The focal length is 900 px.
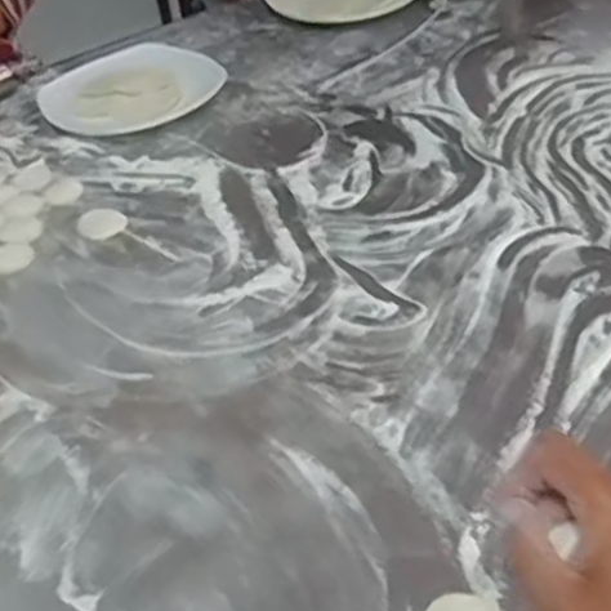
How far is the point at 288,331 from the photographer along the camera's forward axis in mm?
656

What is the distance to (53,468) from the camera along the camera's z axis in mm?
584

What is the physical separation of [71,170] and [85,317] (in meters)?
0.24

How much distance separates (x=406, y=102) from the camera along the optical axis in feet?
2.96

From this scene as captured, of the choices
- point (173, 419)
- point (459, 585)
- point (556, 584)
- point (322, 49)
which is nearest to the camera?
point (556, 584)

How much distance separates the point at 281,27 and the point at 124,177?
353 millimetres

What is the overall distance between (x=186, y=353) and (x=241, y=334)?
0.04m

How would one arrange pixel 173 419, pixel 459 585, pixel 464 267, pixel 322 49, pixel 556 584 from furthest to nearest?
1. pixel 322 49
2. pixel 464 267
3. pixel 173 419
4. pixel 459 585
5. pixel 556 584

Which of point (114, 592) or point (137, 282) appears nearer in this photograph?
point (114, 592)

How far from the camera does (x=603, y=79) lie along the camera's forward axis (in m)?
0.90

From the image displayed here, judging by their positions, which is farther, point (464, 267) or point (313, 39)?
point (313, 39)

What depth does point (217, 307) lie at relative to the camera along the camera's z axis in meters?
0.69

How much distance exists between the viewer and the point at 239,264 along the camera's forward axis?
72.5cm

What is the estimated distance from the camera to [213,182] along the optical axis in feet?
2.72

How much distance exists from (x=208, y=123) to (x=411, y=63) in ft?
0.78

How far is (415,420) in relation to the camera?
57.4cm

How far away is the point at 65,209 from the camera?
0.82m

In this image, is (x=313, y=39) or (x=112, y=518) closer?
(x=112, y=518)

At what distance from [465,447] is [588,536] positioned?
0.21 m

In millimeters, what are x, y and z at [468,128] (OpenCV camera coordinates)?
(157, -170, 847)

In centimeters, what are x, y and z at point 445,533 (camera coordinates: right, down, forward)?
(7.9, 12.7, 51.0)

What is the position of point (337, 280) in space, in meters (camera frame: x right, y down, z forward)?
(0.025, -0.020, 0.695)

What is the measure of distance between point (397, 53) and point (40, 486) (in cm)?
63.2
